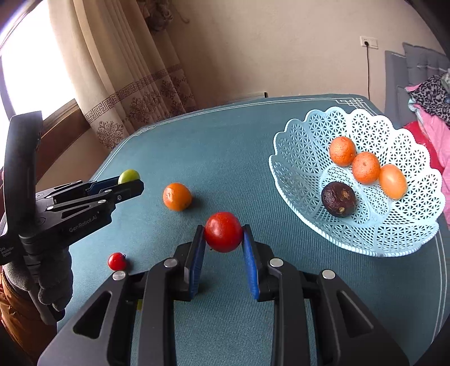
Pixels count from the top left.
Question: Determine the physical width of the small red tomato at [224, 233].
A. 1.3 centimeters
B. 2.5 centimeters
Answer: B

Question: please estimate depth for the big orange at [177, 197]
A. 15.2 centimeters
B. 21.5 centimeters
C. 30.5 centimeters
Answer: B

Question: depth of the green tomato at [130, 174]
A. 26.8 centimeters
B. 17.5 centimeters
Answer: B

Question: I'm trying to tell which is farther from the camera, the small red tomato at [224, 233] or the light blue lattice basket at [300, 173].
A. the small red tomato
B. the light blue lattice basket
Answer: B

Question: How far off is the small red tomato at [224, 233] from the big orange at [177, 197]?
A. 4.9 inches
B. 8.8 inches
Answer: A

